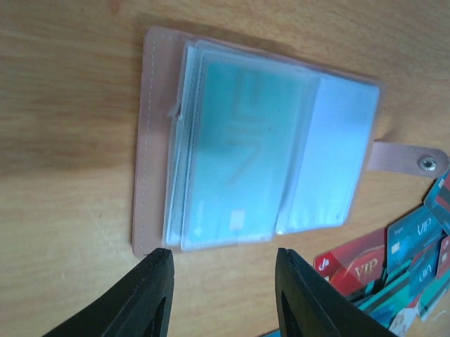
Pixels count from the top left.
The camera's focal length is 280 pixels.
Moving straight at a fixed speed, which of the red card @ 350,266 or the teal VIP card @ 249,117 would take the camera fewer seconds to touch?
The teal VIP card.
If someone who confuses left with right were asked to point at the object on the right here, which would they point at, the teal VIP card @ 249,117 or the red card @ 350,266?
The teal VIP card.
Suppose the image is rotated 180 degrees. Which of the red card @ 350,266 or the teal VIP card @ 249,117 would end up nearer the bottom edge?
The teal VIP card.
A caption banner slides in from one edge of the photo. From which edge, top or bottom, must it come to cover the red card @ 350,266 before the teal VIP card @ 249,117?
Bottom.
After the wrist spins the camera half a turn around its viewing axis, where would the red card @ 350,266 be relative to the teal VIP card @ 249,117: right or left?
Left.
